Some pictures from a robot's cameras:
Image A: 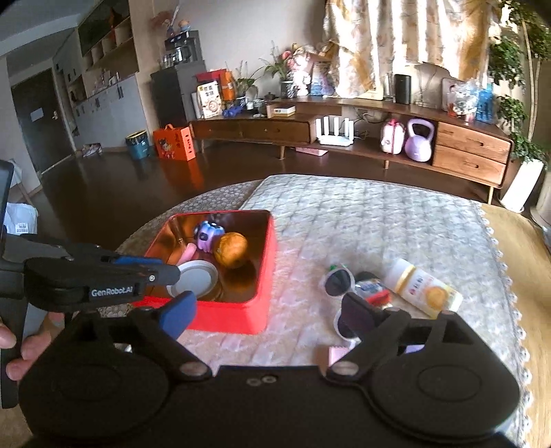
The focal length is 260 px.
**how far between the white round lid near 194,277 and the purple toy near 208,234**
7.1 cm

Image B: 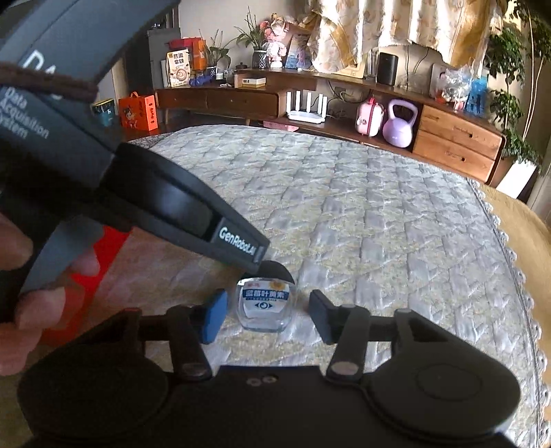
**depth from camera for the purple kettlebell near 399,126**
118.2 cm

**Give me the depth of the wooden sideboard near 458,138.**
102.2 cm

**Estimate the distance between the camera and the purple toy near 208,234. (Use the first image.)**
38.5 cm

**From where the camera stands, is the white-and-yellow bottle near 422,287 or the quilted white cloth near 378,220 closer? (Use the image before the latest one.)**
the white-and-yellow bottle

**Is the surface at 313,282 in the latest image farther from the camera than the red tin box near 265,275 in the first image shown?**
no

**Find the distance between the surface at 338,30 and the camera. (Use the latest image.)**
114.4 cm

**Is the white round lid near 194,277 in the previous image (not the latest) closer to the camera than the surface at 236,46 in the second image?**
yes

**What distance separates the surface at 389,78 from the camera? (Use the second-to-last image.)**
135.4 cm

